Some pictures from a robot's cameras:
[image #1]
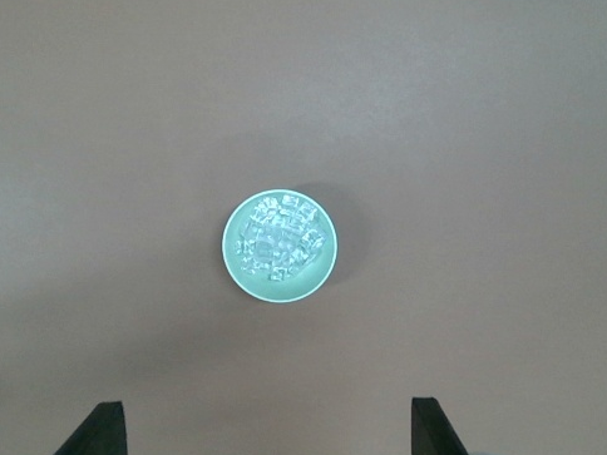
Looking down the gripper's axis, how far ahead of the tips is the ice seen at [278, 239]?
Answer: 17.2 inches
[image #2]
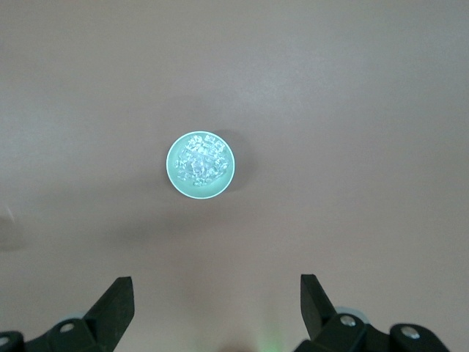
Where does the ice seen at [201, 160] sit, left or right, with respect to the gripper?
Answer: Left
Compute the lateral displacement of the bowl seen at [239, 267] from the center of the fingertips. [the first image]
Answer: Left: 2.4 inches
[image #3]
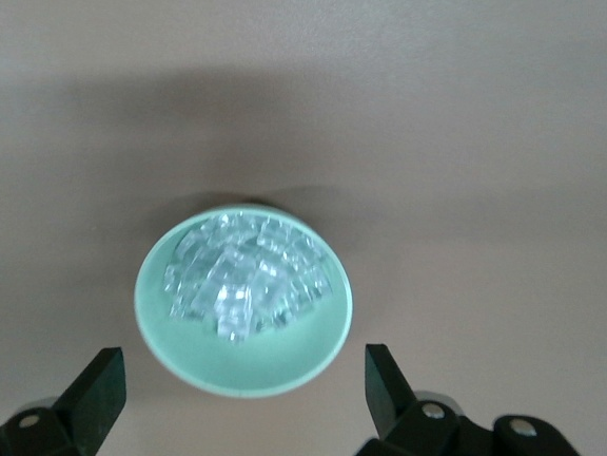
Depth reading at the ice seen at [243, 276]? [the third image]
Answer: 10.9 inches
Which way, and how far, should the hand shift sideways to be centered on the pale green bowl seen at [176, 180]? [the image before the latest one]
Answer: Left: 4.2 inches
